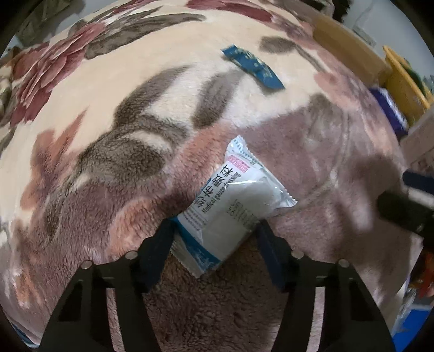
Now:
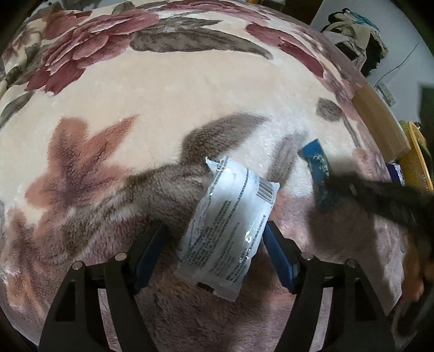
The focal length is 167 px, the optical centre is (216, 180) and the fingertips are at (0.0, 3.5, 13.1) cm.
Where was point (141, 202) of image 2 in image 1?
[87, 170]
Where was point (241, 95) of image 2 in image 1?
[168, 56]
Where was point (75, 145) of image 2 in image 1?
[47, 149]
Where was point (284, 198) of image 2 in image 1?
[222, 130]
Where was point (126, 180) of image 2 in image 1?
[77, 157]
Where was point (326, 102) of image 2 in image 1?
[272, 38]
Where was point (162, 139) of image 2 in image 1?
[102, 116]
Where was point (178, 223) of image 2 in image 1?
[114, 179]
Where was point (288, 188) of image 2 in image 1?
[225, 120]
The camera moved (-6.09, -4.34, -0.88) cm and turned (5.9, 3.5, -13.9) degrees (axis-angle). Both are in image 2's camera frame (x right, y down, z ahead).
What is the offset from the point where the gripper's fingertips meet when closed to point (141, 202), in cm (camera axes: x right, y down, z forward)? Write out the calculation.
Match in image 1: (87, 170)
Lens distortion: too large to triangulate
Estimated depth ≈ 12.1 cm
Right of the camera ≈ -5.8 cm
Down from the camera ≈ 1.8 cm
Offset = (right, down, depth) − fingertips = (-5.8, 1.8, 12.1) − (0.0, 3.5, 13.1) = (-5.8, -1.7, -1.0) cm
Between the fingers? no
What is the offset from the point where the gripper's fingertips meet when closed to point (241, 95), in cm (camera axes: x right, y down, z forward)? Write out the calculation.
Match in image 1: (168, 56)
Lens distortion: too large to triangulate
Estimated depth ≈ 17.6 cm
Right of the camera ≈ 2.9 cm
Down from the camera ≈ -10.0 cm
Offset = (right, down, depth) − fingertips = (2.9, -10.0, 17.6) − (0.0, 3.5, 13.1) = (2.9, -13.5, 4.5) cm
Between the fingers? no
